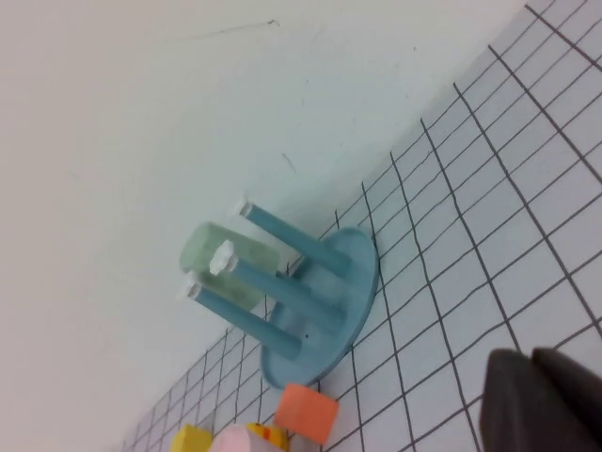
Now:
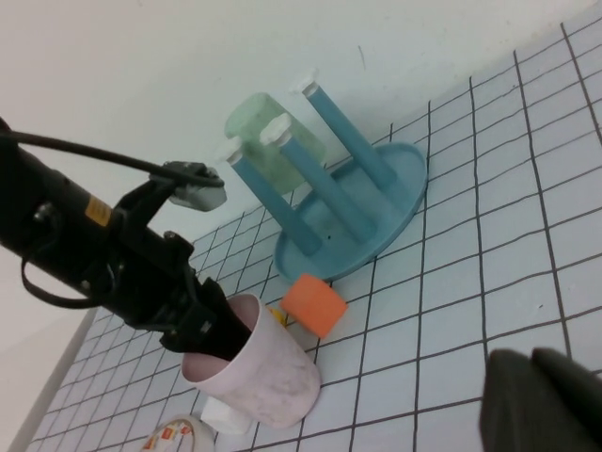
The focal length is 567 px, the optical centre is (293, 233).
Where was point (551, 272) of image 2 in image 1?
[504, 323]
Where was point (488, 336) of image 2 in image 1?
[467, 402]
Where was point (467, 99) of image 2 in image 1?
[393, 173]
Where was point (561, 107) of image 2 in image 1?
[472, 162]
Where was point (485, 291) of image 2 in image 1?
[454, 356]
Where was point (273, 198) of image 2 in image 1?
[242, 316]
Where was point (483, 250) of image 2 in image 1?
[442, 315]
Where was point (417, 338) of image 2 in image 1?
[407, 421]
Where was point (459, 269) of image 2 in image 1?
[426, 340]
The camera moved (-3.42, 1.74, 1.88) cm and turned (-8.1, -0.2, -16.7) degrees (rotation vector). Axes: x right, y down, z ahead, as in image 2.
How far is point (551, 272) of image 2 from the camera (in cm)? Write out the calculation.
In image 1: (504, 323)
Lens distortion: small
Without the rotation = (504, 323) rotated by (8.1, 0.2, 16.7) degrees = (479, 299)
Parallax in x = 479 - 551 = -72 px
Pixels from centre = 479 - 293 = 186 px
Depth = (focal length · move right - pixels from centre · move ahead) / parallax = (567 · (-3.42) - 186 · 1.88) / (-72) = (-1939.14 - 349.68) / (-72) = -2288.82 / (-72) = 31.8 cm
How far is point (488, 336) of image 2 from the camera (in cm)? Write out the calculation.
In image 1: (467, 402)
Lens distortion: small
Without the rotation = (467, 402) rotated by (8.1, 0.2, 16.7) degrees = (420, 360)
Parallax in x = 420 - 488 = -68 px
Pixels from centre = 420 - 293 = 127 px
Depth = (focal length · move right - pixels from centre · move ahead) / parallax = (567 · (-3.42) - 127 · 1.88) / (-68) = (-1939.14 - 238.76) / (-68) = -2177.9 / (-68) = 32.0 cm
